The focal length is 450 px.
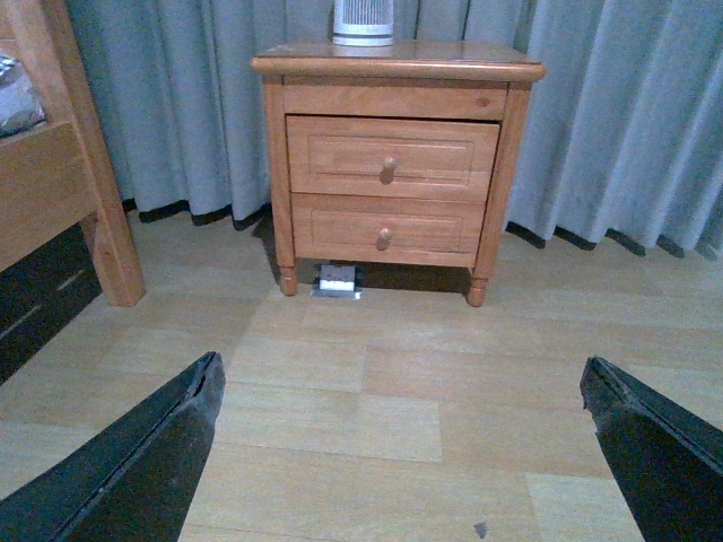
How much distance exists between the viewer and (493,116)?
745 millimetres

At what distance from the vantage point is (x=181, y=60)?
38.03 inches

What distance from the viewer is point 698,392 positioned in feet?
2.526

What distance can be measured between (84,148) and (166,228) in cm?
56.7

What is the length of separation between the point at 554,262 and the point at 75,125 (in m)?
1.077

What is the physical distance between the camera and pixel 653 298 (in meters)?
1.019

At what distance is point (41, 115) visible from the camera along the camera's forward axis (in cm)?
72.2

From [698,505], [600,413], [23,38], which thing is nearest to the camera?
[698,505]

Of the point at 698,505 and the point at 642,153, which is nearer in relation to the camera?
the point at 698,505

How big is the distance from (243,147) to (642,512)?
1.071m

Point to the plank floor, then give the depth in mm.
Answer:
(397, 340), 891 mm

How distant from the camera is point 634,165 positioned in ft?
3.511

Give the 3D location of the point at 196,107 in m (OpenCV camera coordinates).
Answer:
(-0.377, -0.387, 1.022)

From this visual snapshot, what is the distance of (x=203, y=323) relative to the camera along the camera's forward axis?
931mm

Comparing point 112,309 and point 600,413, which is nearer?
point 600,413

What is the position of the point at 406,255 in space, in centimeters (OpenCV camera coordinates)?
(9.0, -4.4, 90.7)

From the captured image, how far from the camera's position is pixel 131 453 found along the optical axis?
0.226ft

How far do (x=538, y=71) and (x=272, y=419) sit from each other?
2.243ft
